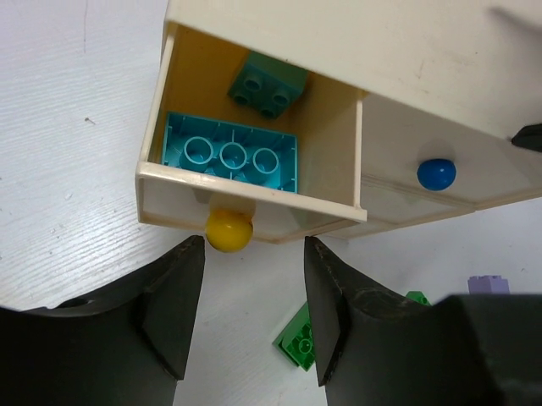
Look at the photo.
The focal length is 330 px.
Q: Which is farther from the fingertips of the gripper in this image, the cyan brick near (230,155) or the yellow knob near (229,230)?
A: the cyan brick
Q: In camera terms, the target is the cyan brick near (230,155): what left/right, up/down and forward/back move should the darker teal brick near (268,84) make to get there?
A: 17 mm left, 35 mm down, 4 mm back
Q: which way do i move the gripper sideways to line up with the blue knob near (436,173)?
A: right
